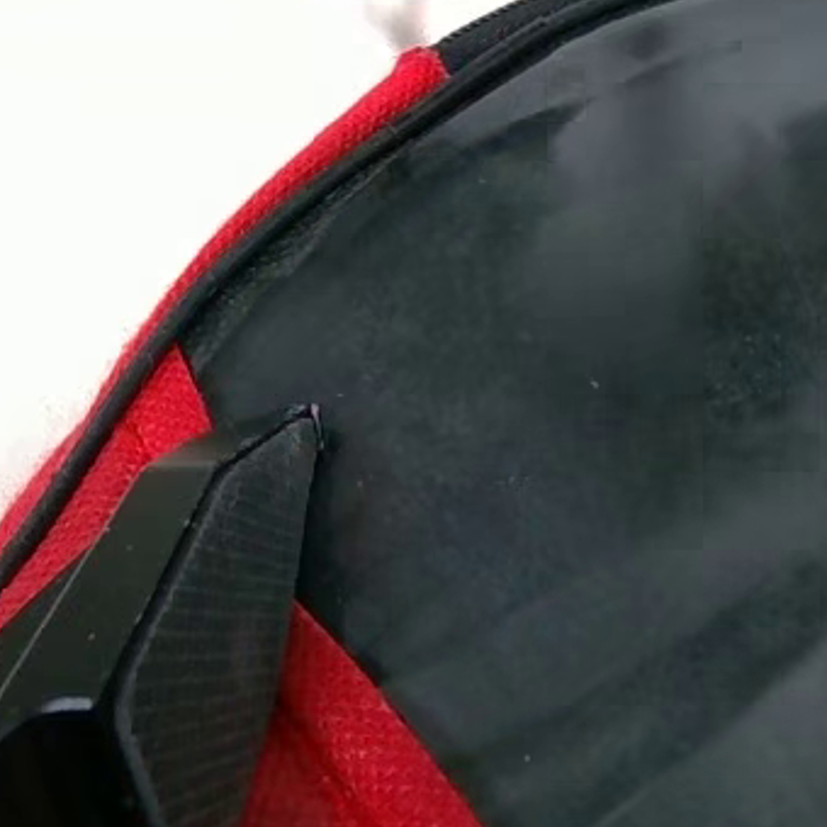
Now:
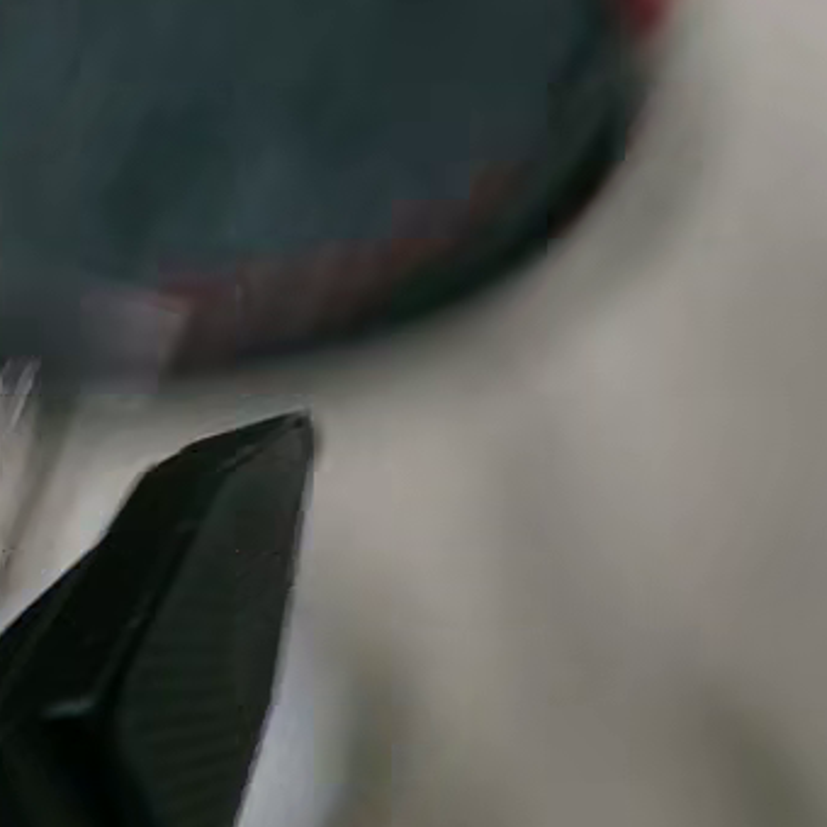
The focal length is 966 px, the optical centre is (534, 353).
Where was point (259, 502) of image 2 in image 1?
on the gripper
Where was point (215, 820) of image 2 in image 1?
on the gripper
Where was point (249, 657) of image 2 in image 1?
on the gripper
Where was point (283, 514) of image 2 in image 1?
on the gripper
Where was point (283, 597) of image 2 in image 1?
on the gripper
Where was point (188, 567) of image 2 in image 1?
on the gripper
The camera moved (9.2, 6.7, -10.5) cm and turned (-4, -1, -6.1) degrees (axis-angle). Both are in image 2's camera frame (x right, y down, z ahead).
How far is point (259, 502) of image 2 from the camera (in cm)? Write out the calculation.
Same point in image 1: it moves with the camera, so can't triangulate
Depth ≈ 8.6 cm
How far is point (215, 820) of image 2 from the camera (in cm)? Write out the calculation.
Same point in image 1: it moves with the camera, so can't triangulate
Depth ≈ 7.3 cm
